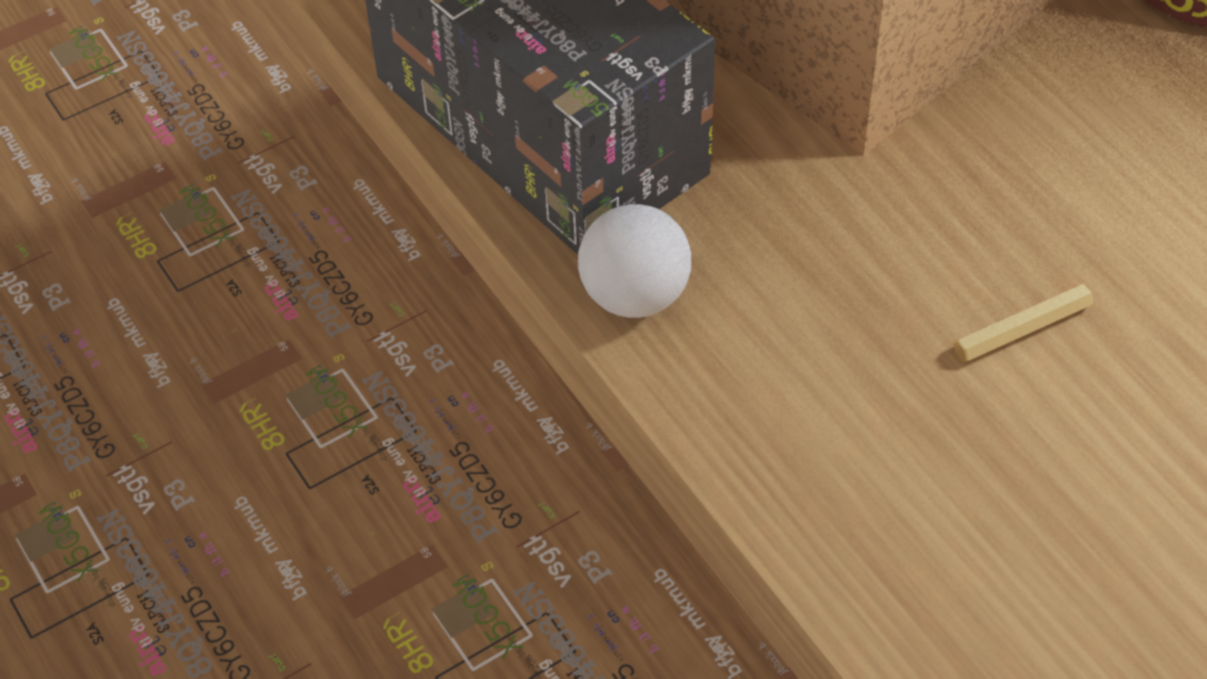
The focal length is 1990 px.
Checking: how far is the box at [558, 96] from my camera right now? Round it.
68 centimeters

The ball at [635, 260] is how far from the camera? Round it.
68 centimeters

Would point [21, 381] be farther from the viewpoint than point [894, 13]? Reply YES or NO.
YES

